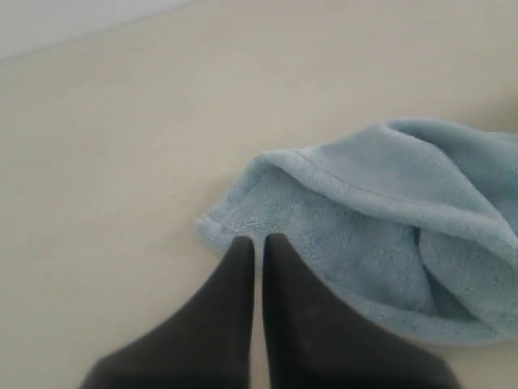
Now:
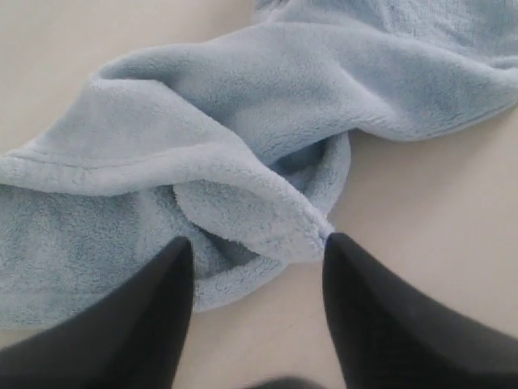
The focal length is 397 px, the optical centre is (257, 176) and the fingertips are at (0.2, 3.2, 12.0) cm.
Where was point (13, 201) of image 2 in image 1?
[279, 182]
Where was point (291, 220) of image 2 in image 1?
out of view
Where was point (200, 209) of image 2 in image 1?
[442, 260]
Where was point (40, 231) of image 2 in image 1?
[291, 213]
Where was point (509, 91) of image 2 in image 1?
out of view
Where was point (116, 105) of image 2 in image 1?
[397, 152]
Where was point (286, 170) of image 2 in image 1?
out of view
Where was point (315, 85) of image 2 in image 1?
out of view
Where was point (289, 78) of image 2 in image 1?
out of view
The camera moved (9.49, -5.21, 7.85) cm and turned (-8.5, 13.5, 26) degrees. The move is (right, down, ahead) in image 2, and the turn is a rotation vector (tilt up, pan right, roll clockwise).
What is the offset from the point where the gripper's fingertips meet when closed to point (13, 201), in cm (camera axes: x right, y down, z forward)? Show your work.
Same point in image 1: (279, 182)
Lens distortion: small
With the camera's turn undone = (279, 182) rotated by (8.5, -13.5, -26) degrees = (174, 135)
Parallax in x = 174 - 13 = 161 px
Pixels from centre = 174 - 257 = -83 px
Depth = (focal length * move right - pixels from centre * move ahead) / parallax = (397 * 9.49 - (-83) * 7.85) / 161 = (3767.53 - (-651.55)) / 161 = 4419.08 / 161 = 27.4 cm
Right of the camera ≈ -16.6 cm
Down from the camera ≈ 1.7 cm
From the fingertips = (right, down, depth) - fingertips = (-16.6, 1.7, 27.4) - (0.2, 3.2, 12.0) = (-16.8, -1.5, 15.4) cm
Between the fingers? no
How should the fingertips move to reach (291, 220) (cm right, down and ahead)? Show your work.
Same point in image 1: out of view, so can't triangulate
Depth ≈ 18.1 cm
Right of the camera = (x - centre x) * depth / focal length = (291 - 257) * 18.1 / 397 = 1.6 cm
Down from the camera = (y - centre y) * depth / focal length = (220 - 176) * 18.1 / 397 = 2.0 cm
From the fingertips = (right, down, depth) - fingertips = (1.6, 2.0, 18.1) - (0.2, 3.2, 12.0) = (1.4, -1.2, 6.1) cm
Between the fingers? no
